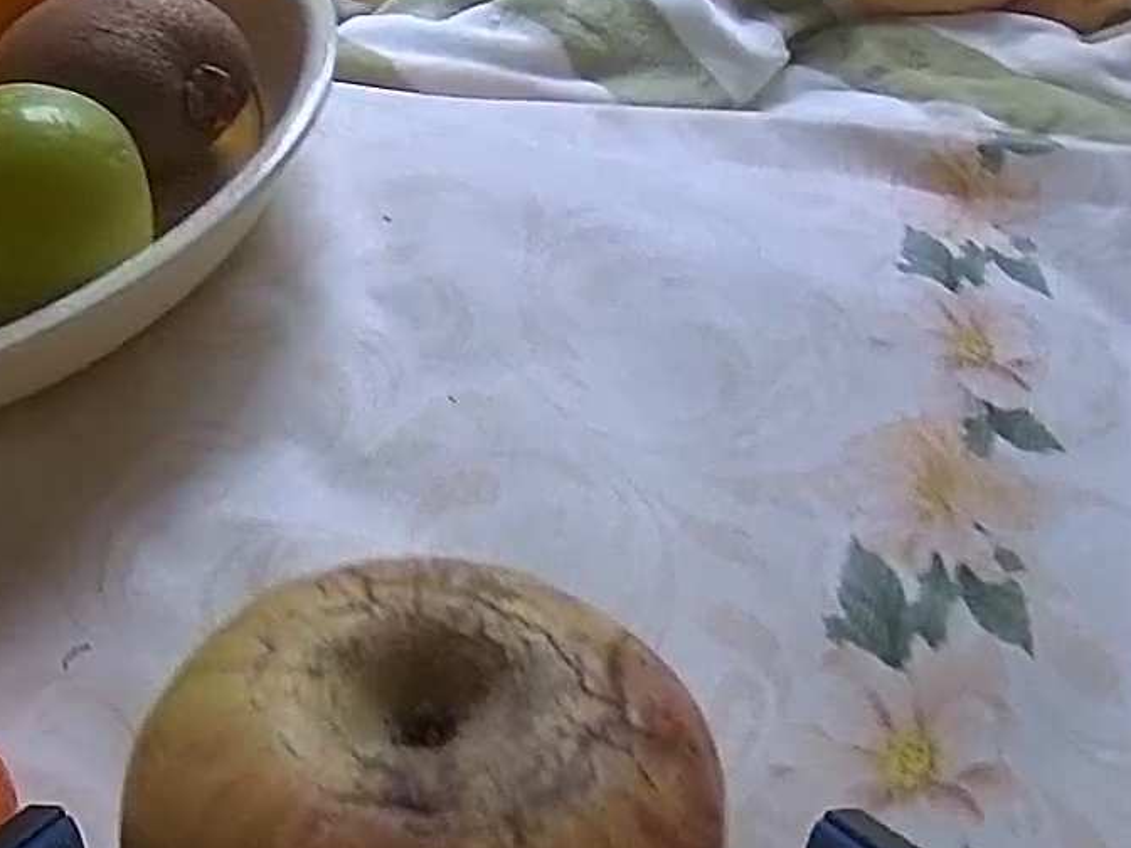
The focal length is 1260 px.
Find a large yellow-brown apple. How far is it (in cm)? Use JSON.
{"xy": [423, 816], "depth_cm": 10.9}
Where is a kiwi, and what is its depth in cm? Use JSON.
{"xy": [162, 58], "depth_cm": 23.9}
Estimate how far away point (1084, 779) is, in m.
0.18
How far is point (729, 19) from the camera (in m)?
0.59
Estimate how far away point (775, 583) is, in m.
0.21
